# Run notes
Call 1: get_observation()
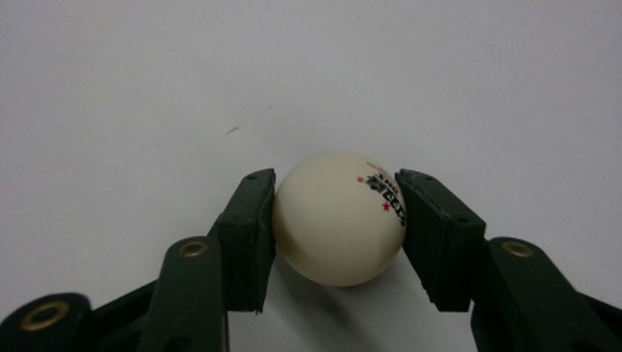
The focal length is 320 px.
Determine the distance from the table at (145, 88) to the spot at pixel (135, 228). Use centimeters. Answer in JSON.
{"value_cm": 6}

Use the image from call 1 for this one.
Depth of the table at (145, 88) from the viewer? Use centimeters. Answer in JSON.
{"value_cm": 14}

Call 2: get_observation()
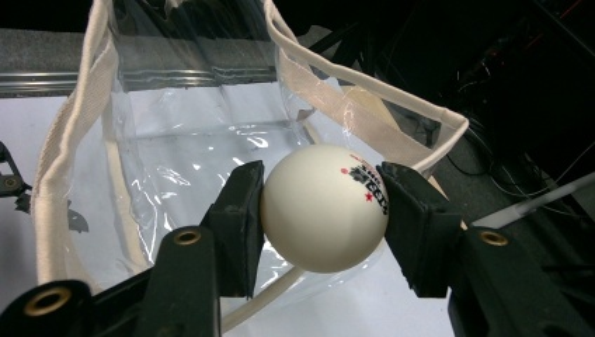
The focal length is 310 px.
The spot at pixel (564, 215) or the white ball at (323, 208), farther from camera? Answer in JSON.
{"value": "spot at pixel (564, 215)"}

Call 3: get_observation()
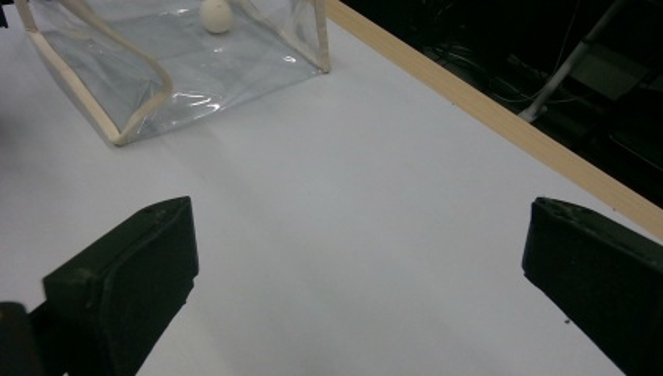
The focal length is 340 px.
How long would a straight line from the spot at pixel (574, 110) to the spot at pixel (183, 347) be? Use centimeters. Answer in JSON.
{"value_cm": 192}

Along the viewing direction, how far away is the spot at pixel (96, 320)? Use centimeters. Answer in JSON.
{"value_cm": 5}

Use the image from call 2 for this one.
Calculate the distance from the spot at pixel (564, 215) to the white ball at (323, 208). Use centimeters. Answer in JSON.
{"value_cm": 192}

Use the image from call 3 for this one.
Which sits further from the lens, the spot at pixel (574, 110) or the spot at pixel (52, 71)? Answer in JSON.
{"value": "spot at pixel (574, 110)"}

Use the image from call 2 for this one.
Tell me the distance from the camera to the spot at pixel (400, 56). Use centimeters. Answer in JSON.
{"value_cm": 142}

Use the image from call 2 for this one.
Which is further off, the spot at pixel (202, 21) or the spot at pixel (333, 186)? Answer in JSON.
{"value": "spot at pixel (202, 21)"}

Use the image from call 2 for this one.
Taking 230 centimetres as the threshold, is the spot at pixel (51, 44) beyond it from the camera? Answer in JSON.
{"value": false}

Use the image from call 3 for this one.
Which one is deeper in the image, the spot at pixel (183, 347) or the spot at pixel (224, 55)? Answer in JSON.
{"value": "spot at pixel (224, 55)"}

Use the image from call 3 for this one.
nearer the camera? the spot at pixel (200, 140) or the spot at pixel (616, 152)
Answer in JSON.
{"value": "spot at pixel (200, 140)"}

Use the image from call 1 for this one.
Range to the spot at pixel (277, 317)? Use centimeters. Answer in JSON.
{"value_cm": 10}

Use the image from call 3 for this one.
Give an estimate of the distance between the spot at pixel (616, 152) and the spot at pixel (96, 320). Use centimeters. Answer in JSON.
{"value_cm": 113}

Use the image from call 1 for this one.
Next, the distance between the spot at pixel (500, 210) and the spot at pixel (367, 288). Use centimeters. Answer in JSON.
{"value_cm": 6}

